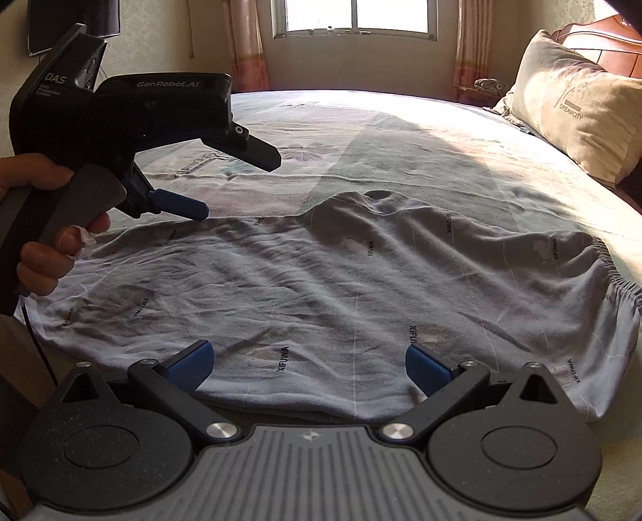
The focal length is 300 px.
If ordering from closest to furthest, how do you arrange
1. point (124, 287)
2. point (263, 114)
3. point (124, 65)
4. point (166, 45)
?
point (124, 287) < point (263, 114) < point (124, 65) < point (166, 45)

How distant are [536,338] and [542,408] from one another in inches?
5.65

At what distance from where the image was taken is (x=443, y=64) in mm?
1773

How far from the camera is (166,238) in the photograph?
266 mm

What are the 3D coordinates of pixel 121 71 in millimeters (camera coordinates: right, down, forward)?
(-1349, -1462, 1433)

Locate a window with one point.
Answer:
[353,17]

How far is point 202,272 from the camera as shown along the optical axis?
0.228 meters

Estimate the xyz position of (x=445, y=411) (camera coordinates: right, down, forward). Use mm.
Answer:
(33, 33, 62)

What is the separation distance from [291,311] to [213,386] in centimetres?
7.1

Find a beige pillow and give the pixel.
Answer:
(578, 107)

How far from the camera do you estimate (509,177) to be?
0.385 metres

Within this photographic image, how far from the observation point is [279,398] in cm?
14.4

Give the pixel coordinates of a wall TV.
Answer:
[71,21]

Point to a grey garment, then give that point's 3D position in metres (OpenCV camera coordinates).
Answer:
(361, 288), at (0.036, 0.009, 0.208)

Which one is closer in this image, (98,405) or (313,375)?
(98,405)

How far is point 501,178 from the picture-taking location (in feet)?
1.249

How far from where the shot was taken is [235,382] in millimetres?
155

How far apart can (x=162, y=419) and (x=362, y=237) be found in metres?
0.219

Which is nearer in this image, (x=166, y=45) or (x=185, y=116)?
(x=185, y=116)

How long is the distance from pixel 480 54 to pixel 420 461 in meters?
2.598

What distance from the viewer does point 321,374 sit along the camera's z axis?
0.157 metres
